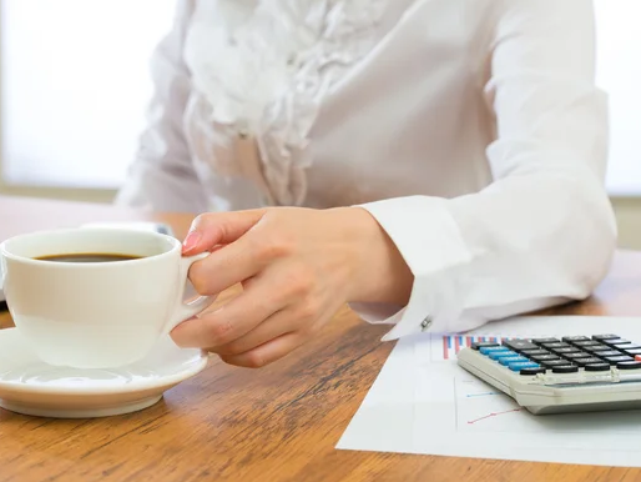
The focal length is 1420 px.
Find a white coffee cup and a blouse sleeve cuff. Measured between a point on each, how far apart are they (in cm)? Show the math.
White coffee cup: pixel (96, 295), depth ≈ 74.0 cm
Blouse sleeve cuff: pixel (425, 265), depth ≈ 95.0 cm
Offset in the image plane ≈ 19.6 cm
Depth offset = 95.0 - 74.0 = 21.0 cm
Straight-line distance = √(offset in the image plane² + depth offset²) = √(19.6² + 21.0²) = 28.7 cm
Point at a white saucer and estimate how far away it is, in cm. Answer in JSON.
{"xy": [65, 383], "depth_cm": 75.2}
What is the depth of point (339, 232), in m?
0.896
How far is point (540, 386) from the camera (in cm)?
76.3
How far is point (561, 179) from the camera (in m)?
1.056
